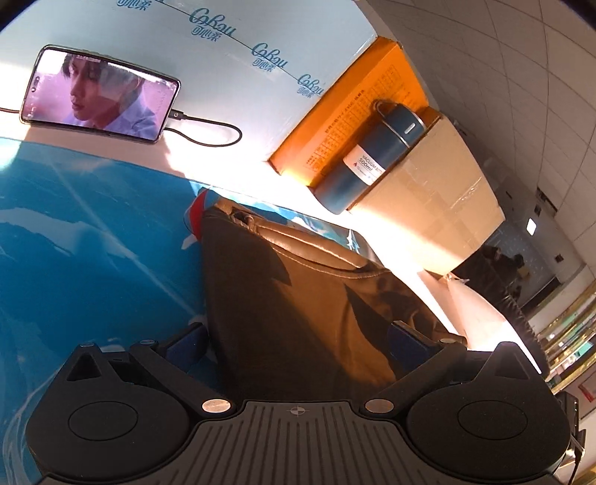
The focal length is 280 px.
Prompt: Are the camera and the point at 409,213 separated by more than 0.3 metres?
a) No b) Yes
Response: b

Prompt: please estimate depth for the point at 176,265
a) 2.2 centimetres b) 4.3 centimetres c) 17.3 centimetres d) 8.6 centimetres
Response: c

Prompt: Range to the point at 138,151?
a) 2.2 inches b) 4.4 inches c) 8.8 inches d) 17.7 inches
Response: c

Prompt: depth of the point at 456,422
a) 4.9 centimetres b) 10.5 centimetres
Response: a

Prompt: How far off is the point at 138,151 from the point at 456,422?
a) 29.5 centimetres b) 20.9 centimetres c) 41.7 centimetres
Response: a

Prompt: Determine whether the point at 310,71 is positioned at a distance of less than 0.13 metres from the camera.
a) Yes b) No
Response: b

